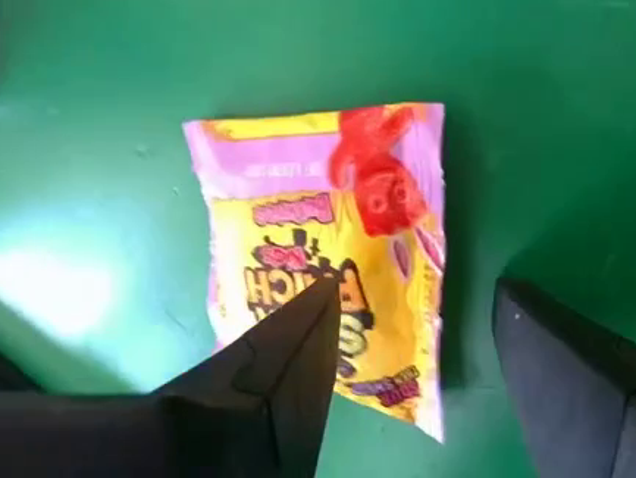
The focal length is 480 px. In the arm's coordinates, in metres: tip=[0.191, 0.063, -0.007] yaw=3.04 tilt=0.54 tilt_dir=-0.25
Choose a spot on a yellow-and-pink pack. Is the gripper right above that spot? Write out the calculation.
Yellow-and-pink pack: pixel (326, 266)
Going straight down, the gripper lands at: (423, 300)
Offset right in the picture ~ -0.020 m
Offset up in the picture ~ 0.007 m
Picture right, in the arm's axes = (cos(yaw), sin(yaw)) = (cos(3.04), sin(3.04)) = (-0.995, 0.101)
Picture up, in the arm's axes = (-sin(yaw), cos(yaw)) = (-0.101, -0.995)
Move = offset right * picture right + offset up * picture up = -0.020 * (-0.995, 0.101) + 0.007 * (-0.101, -0.995) = (0.019, -0.009) m
Goal = tip + move = (0.191, 0.063) + (0.019, -0.009) = (0.210, 0.054) m
Distance to move = sqrt(0.019**2 + (-0.009)**2) = 0.021 m
Lined up (within 0.02 m)? 0.021 >= 0.02, so no
